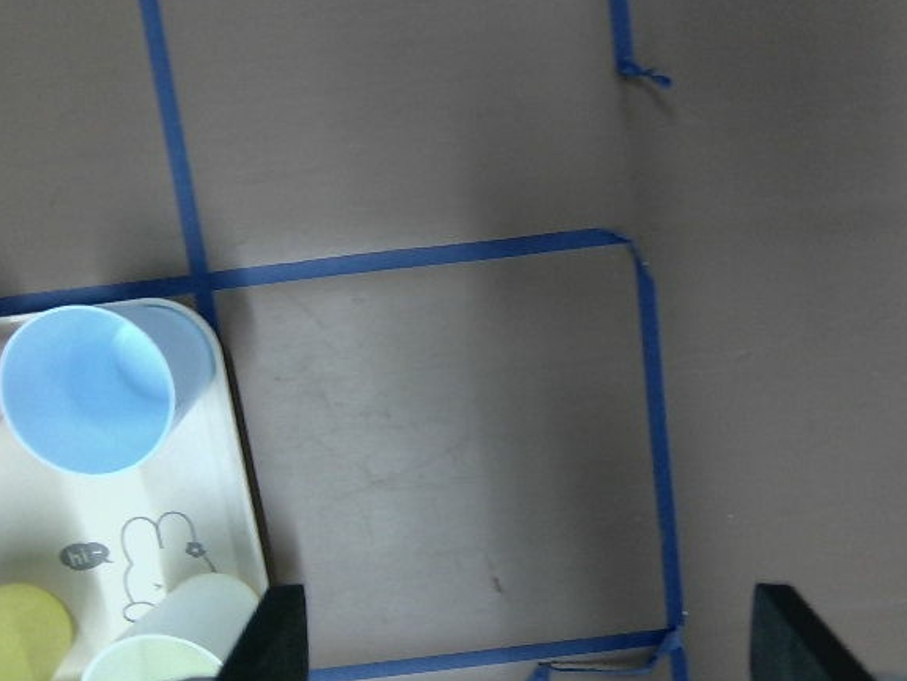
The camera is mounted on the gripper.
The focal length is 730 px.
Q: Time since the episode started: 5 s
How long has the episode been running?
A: 5 seconds
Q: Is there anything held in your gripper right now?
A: No, nothing is held between the gripper's fingers.
Q: Estimate the sideways and vertical offset of the pale green cup seen at (153, 667) from the gripper's line of sight.
A: left: 19.3 centimetres, down: 15.0 centimetres
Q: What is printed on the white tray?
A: It has a line drawing of a bunny with a flower by its ear, next to a speech bubble saying "hi".
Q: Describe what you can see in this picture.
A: A grey surface is marked out with strips of blue tape, and at the left a white tray with a cartoon drawing holds a blue cup, a pale green cup and a round yellow object, with dark gripper fingers at the bottom edge.
